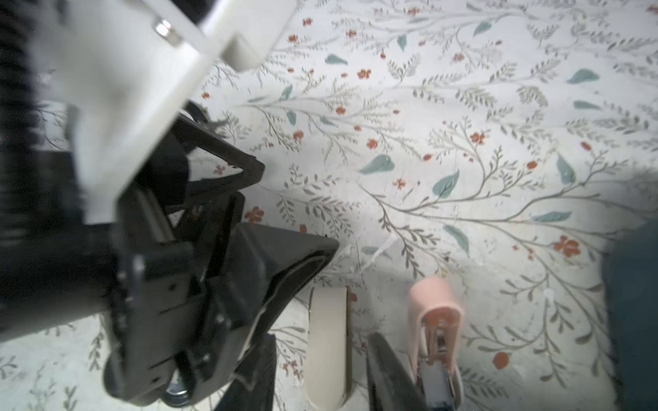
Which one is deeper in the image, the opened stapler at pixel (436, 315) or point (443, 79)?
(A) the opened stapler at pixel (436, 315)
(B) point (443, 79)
(B)
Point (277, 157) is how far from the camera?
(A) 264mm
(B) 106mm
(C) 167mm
(A)
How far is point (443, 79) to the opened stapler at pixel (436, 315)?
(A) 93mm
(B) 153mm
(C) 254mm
(C)
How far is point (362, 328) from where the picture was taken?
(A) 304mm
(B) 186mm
(B)
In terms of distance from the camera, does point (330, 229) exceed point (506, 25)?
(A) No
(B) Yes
(A)
